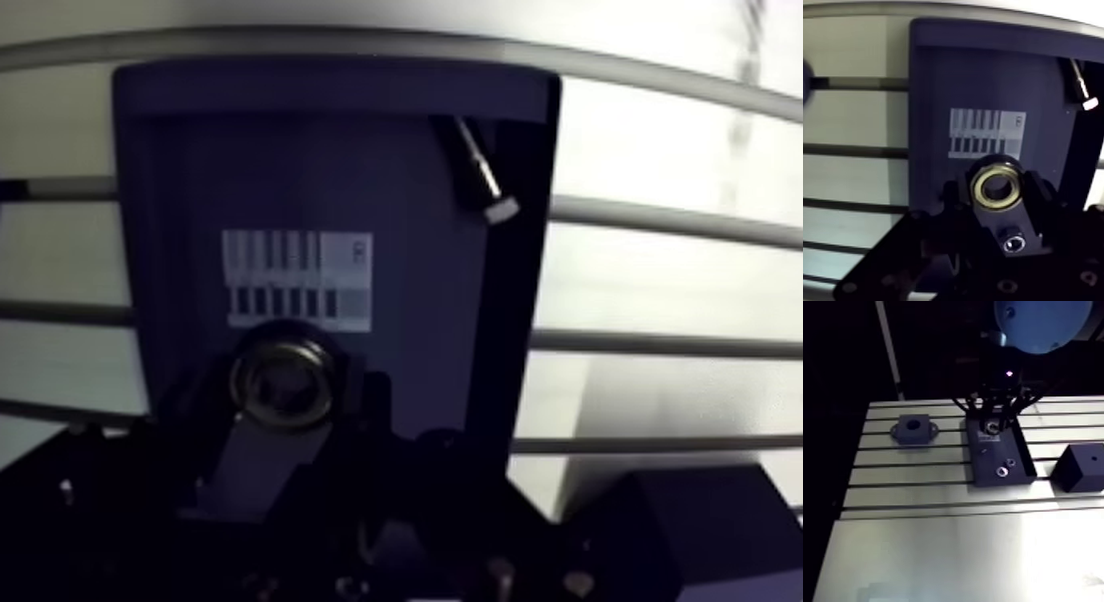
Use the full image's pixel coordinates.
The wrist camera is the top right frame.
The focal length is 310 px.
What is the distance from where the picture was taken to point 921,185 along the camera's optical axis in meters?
0.22

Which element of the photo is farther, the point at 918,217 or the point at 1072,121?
the point at 1072,121

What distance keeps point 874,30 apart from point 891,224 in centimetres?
15.1

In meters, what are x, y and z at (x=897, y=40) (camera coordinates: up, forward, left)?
(0.069, 0.182, 0.035)

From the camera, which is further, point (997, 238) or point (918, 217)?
point (997, 238)

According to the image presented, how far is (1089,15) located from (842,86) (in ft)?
0.58

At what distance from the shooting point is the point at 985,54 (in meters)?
0.18

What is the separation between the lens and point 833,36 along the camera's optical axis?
0.18m

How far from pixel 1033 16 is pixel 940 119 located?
9.2cm

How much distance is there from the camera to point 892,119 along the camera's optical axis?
0.673ft

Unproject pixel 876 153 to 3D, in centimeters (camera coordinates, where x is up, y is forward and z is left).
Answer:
(-0.3, 22.1, 5.7)

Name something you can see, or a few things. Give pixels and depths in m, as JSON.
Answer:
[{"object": "striped label", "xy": [987, 132], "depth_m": 0.205}, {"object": "small bolt", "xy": [1080, 86], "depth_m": 0.181}]

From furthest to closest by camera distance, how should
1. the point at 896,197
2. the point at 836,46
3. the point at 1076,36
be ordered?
the point at 896,197 > the point at 836,46 > the point at 1076,36

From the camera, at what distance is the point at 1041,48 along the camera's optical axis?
16.0cm

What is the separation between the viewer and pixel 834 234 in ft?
0.81

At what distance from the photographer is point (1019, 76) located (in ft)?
0.62

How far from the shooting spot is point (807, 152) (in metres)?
0.21

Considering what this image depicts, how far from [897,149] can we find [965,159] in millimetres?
50
